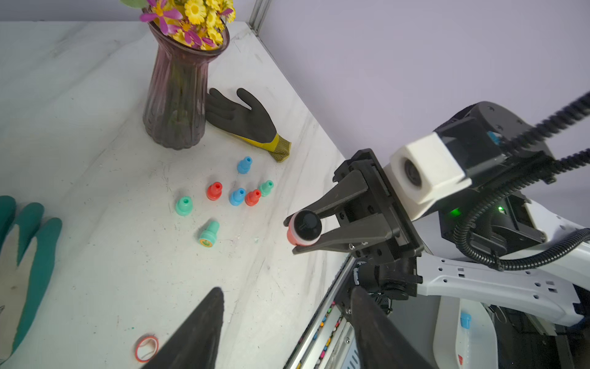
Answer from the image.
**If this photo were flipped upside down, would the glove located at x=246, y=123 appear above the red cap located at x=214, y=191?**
No

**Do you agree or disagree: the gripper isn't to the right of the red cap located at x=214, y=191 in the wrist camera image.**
Disagree

